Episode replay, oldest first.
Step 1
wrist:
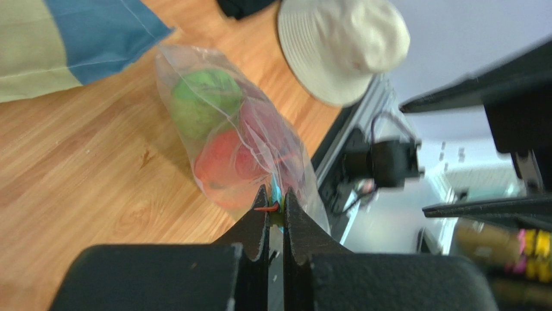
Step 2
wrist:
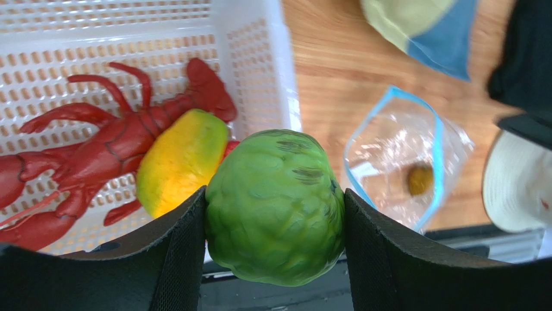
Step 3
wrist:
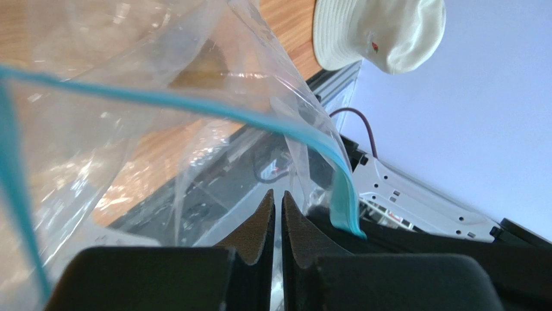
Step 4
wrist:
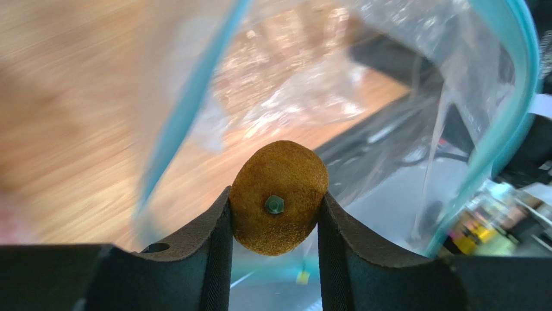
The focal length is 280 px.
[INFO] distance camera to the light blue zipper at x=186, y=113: 0.217 m
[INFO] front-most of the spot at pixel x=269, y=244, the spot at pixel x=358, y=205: the spot at pixel x=269, y=244
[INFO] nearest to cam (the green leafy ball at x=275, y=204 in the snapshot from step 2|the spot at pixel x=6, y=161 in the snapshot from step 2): the green leafy ball at x=275, y=204 in the snapshot from step 2
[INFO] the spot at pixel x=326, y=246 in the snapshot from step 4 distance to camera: 0.095 m
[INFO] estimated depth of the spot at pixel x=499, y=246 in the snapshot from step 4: 3.370 m
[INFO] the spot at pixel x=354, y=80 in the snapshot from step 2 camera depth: 0.404 m
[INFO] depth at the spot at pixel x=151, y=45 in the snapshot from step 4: 0.176 m
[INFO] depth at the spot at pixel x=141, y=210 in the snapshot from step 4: 0.250 m
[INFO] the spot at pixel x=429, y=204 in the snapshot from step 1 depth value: 0.824 m
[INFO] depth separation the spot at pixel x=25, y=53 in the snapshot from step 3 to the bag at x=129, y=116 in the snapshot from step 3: 0.077 m
